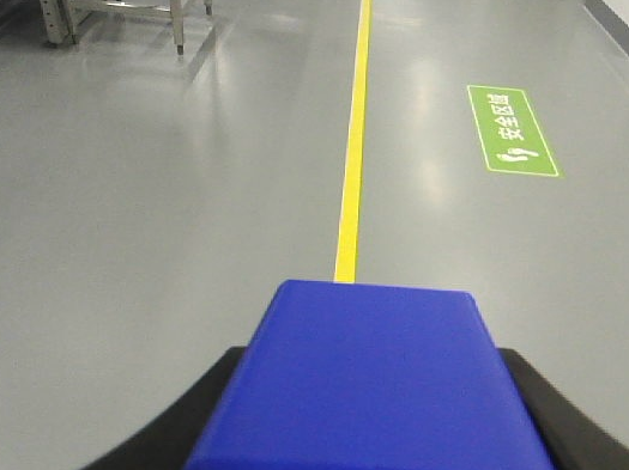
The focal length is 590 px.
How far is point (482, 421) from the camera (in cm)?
8.5
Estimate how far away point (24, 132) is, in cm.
204.5
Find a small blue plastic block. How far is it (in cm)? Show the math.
Position in the image: (370, 427)
Opposite edges: (213, 415), (527, 415)
Size in pixels = 527 - 213 = 314 px
Actual size ~ 4.5 cm
Distance = focal length * actual size / size in pixels = 590 * 4.5 / 314 = 8.5 cm
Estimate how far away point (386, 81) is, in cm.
268.8
